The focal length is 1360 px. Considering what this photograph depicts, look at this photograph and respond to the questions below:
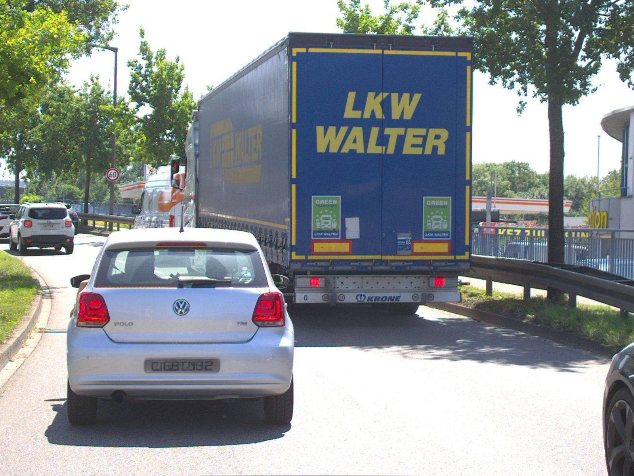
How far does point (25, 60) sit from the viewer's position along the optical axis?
19281 millimetres

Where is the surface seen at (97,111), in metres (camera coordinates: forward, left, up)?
(65.90, 10.68, 6.12)

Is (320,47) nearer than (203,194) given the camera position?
Yes

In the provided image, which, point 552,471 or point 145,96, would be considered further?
point 145,96

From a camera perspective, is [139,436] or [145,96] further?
[145,96]

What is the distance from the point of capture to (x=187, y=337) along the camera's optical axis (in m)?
9.42

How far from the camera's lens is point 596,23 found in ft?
63.4

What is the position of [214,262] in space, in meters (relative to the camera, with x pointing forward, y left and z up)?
(9.75, 0.74, -0.18)

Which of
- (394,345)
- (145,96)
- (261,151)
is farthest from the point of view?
(145,96)

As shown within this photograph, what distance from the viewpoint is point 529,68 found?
22040mm

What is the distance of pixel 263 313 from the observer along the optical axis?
9.39m

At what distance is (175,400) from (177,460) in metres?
0.66

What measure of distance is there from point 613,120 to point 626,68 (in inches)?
1138

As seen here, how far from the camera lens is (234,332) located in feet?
31.0

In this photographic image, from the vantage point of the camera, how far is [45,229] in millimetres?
44306

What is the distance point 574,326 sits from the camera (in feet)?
55.6

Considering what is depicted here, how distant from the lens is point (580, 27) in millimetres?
19060

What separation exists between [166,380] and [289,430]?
109cm

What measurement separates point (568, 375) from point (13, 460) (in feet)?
22.2

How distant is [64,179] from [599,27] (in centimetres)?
6020

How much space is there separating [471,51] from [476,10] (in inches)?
125

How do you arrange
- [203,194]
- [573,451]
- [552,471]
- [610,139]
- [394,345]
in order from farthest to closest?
[610,139] → [203,194] → [394,345] → [573,451] → [552,471]

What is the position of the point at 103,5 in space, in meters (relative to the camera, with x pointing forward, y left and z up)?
(27.63, 4.36, 4.70)
